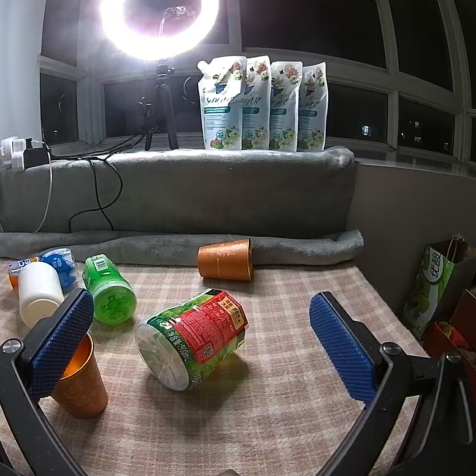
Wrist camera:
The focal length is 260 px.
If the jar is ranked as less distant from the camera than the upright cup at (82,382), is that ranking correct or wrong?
wrong
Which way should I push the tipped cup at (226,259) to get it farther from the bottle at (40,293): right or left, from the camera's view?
right
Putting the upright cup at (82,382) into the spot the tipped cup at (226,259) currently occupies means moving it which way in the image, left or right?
right
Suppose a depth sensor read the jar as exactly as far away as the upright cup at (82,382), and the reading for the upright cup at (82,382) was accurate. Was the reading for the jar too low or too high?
too low
